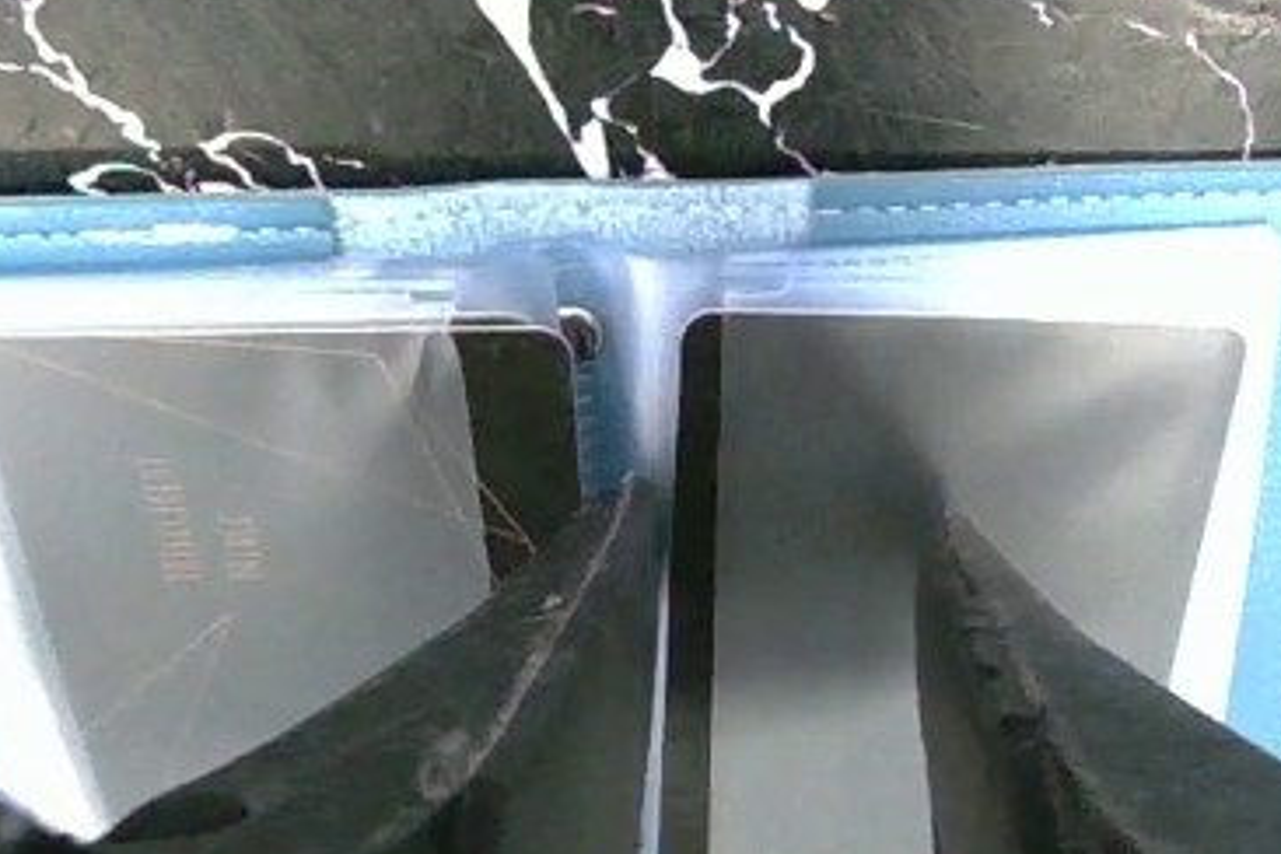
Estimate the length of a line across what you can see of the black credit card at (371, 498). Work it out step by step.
Physical span ≈ 6.2 cm
Edge pixels: (27, 584), (574, 448)
Span in the image = √((574 − 27)² + (584 − 448)²) = 564 px
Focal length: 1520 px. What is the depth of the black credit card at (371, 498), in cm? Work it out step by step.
Distance from the camera = focal length × physical span / span in the image = 1520 × 6.2 / 564 = 16.7 cm
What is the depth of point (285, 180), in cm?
13.9
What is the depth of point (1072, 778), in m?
0.081
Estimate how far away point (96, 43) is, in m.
0.132
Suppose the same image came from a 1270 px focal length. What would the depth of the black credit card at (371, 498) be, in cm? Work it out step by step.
Distance from the camera = focal length × physical span / span in the image = 1270 × 6.2 / 564 = 14.0 cm
